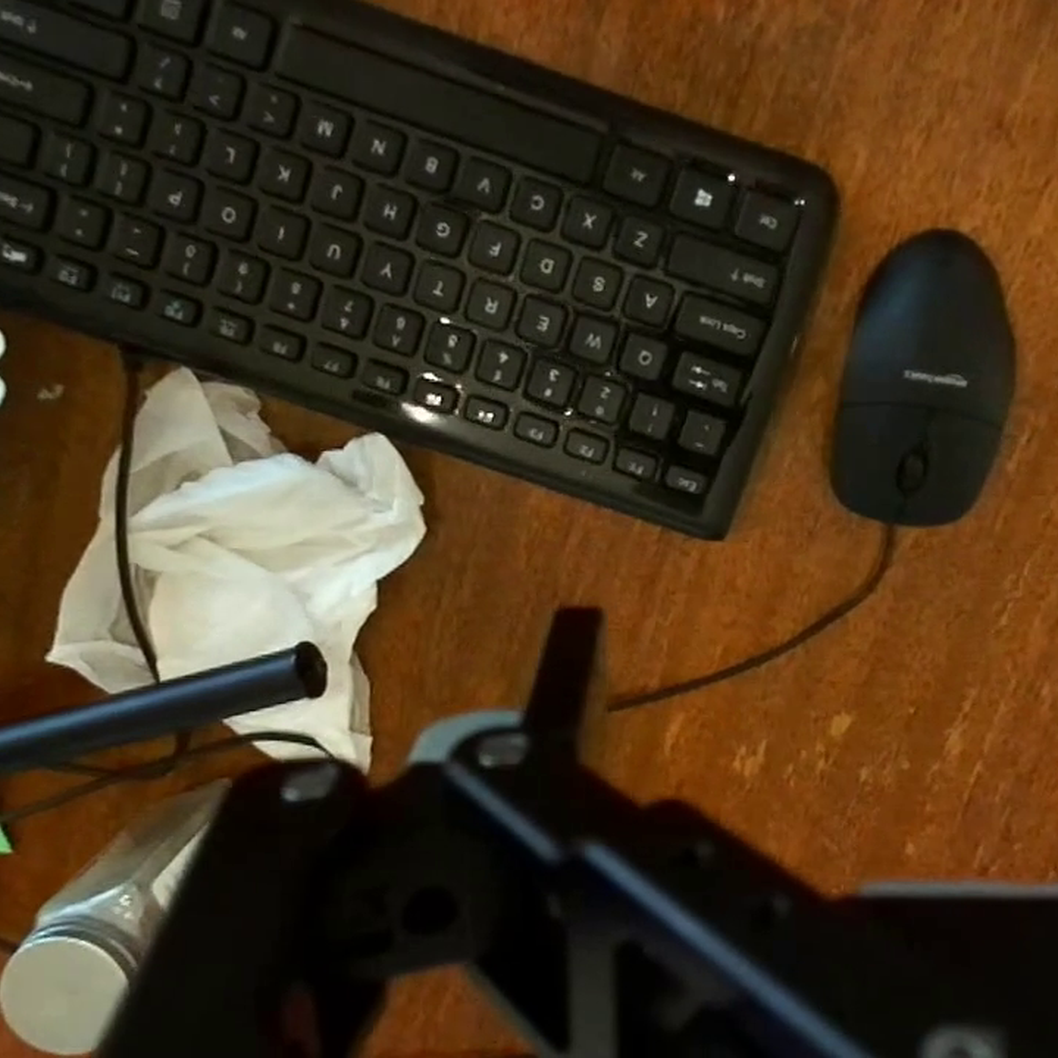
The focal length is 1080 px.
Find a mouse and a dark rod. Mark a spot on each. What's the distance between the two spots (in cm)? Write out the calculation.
Mouse: at (930, 376), depth ≈ 36.9 cm
Dark rod: at (238, 688), depth ≈ 37.5 cm
Offset in the image plane ≈ 26.2 cm
Depth offset = 37.5 − 36.9 = 0.6 cm
Distance = √(offset in the image plane² + depth offset²) = √(26.2² + 0.6²) = 26.2 cm
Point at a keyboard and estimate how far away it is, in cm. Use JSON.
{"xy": [290, 193], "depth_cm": 36.9}
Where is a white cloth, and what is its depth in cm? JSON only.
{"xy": [271, 534], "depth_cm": 40.5}
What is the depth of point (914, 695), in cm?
43.4
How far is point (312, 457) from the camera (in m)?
0.412
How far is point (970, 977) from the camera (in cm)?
7.5
